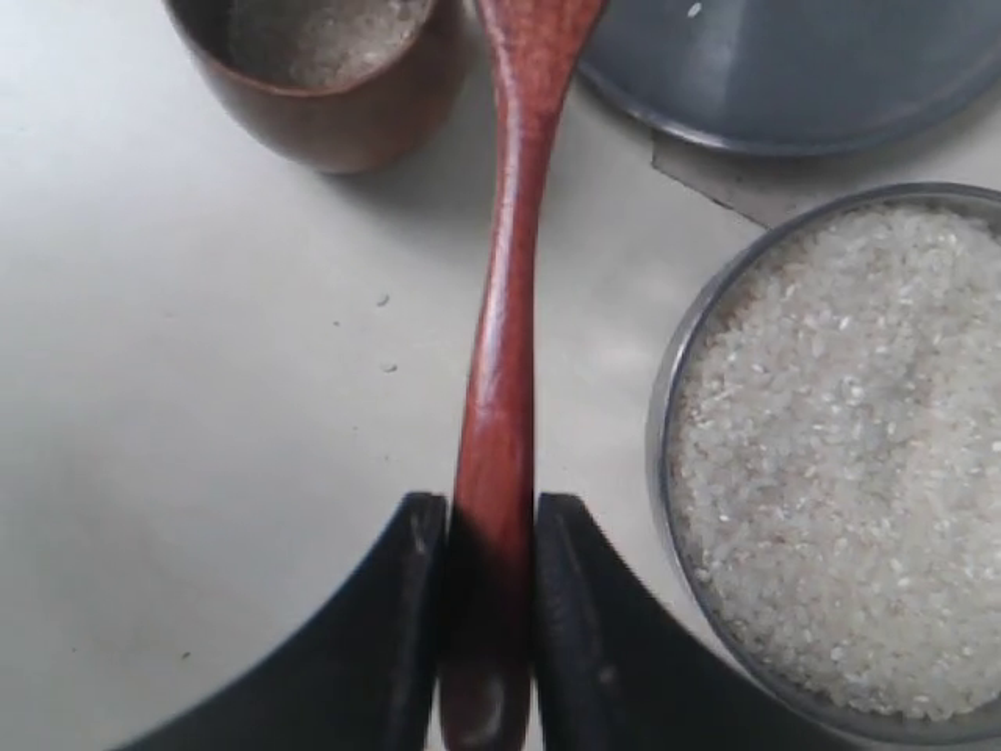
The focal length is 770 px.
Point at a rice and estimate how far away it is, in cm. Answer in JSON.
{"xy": [835, 446], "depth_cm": 20.5}
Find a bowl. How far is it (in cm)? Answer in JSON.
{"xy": [972, 202], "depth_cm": 20.0}
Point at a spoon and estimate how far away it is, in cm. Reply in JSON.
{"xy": [537, 38], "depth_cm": 13.2}
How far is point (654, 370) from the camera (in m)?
0.257
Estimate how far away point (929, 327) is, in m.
0.208
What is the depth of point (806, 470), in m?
0.207
